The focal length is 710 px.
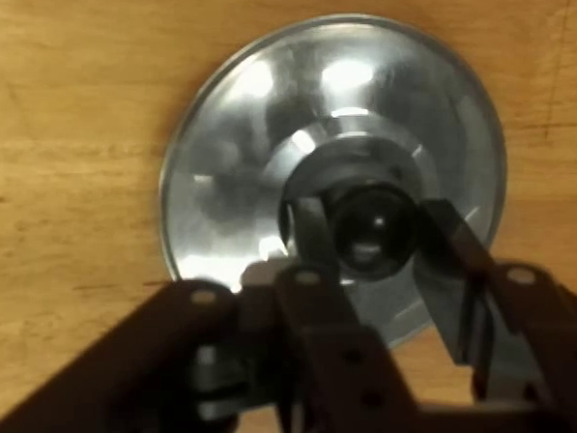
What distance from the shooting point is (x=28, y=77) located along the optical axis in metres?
0.164

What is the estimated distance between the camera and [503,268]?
0.440 feet

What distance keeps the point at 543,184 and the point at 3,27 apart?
0.152 metres

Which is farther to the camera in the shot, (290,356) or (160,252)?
(160,252)

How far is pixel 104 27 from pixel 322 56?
0.053 metres

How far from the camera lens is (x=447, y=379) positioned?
0.223 meters

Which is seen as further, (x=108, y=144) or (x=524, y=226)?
(x=524, y=226)

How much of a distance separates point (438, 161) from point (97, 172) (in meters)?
0.088

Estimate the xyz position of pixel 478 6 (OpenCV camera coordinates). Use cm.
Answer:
(5.0, -5.6, 18.6)

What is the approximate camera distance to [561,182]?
210 millimetres

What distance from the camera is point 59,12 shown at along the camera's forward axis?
0.527 ft

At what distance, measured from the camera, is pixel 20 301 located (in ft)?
0.593

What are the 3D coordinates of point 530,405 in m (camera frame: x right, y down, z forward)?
(0.033, 0.026, 0.102)

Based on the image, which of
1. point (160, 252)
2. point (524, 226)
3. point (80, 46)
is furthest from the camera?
point (524, 226)

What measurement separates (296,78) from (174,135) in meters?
0.033

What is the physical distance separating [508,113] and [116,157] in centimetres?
10.8

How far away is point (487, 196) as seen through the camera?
196 millimetres

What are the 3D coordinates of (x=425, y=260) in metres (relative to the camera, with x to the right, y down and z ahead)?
(0.031, 0.010, 0.164)

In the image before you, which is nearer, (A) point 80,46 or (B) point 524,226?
(A) point 80,46

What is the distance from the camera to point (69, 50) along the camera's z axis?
0.164m

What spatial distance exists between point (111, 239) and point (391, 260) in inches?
2.80

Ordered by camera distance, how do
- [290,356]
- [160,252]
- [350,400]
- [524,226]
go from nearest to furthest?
[350,400]
[290,356]
[160,252]
[524,226]

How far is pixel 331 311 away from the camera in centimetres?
11.7
